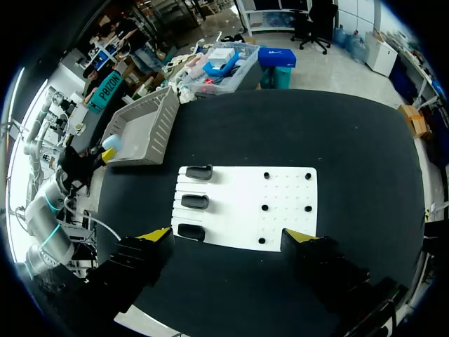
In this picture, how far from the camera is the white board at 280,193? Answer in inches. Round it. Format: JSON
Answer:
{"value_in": 10}
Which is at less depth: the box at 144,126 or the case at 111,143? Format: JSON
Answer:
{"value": "case"}
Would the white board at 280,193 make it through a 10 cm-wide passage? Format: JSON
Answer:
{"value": false}
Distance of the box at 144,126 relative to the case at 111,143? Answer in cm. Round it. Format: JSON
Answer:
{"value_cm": 22}
